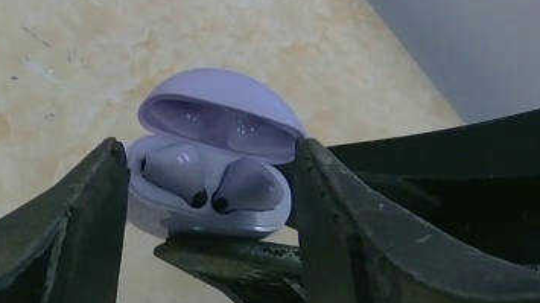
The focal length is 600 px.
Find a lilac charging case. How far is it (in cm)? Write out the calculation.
Position in the image: (219, 110)
Opposite edges: (216, 69), (216, 233)
Apparent span = 233 − 69 = 164 px
Actual span ≈ 4.3 cm
Distance from the camera = focal length × actual span ÷ apparent span = 600 × 4.3 ÷ 164 = 15.7 cm
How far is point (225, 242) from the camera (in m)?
0.161
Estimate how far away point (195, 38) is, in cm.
48.6
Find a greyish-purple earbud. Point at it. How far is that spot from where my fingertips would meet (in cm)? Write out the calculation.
Where the fingertips would meet: pixel (212, 153), depth ≈ 14.9 cm
Greyish-purple earbud: pixel (250, 189), depth ≈ 15.8 cm
Forward = object depth − fingertip depth = 15.8 − 14.9 = 0.9 cm
Right of the fingertips ≈ 1.0 cm
Down from the fingertips ≈ 1.1 cm
Straight-line distance = √(forward² + right² + down²) = √(0.9² + 1.0² + 1.1²) = 1.7 cm
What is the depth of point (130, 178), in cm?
15.1
